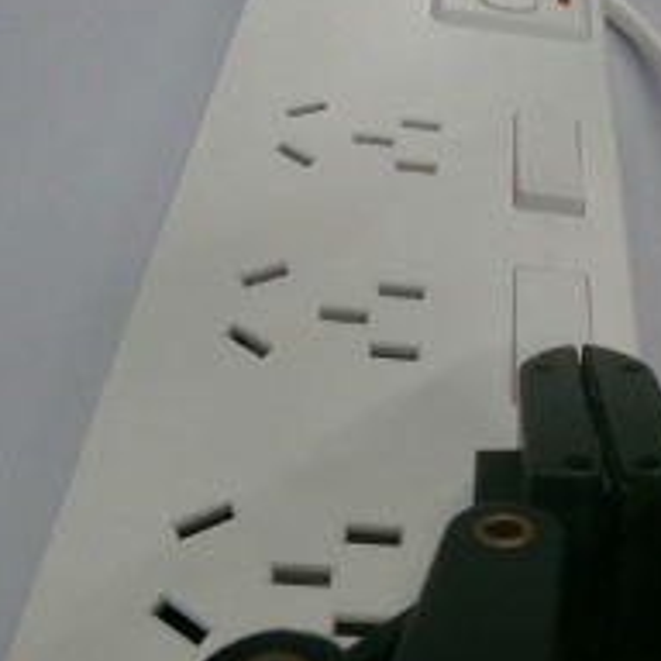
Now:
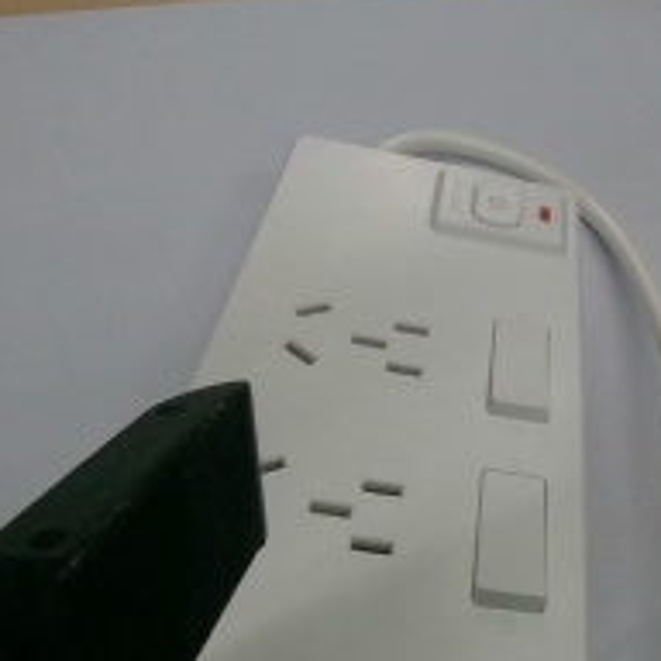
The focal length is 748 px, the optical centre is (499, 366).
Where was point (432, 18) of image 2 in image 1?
out of view
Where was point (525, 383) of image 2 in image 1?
[555, 176]
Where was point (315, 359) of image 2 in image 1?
[313, 161]
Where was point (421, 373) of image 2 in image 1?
[436, 170]
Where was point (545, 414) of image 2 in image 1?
[581, 207]
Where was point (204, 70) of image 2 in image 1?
out of view
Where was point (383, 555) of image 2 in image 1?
[409, 362]
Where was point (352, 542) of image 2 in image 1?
[372, 349]
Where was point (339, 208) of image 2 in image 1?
[326, 1]
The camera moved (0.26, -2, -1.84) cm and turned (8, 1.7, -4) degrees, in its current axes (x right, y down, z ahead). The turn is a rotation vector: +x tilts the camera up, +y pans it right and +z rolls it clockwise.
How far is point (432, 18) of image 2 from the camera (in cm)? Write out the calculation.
Match in image 1: out of view, so can't triangulate
Depth by eye ~ 33.6 cm
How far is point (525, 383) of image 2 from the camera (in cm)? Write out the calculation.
Match in image 1: (555, 176)
Lens distortion: small
Corrected for the turn = (555, 176) rotated by (-8, -1.7, 4) degrees = (541, 288)
Parallax in y = 288 - 383 = -95 px
Pixels from centre = 288 - 366 = -78 px
Depth = (focal length * move down - pixels from centre * move ahead) / parallax = (748 * (-2) - (-78) * (-1.84)) / (-95) = (-1496 - 143.52) / (-95) = -1639.52 / (-95) = 17.3 cm
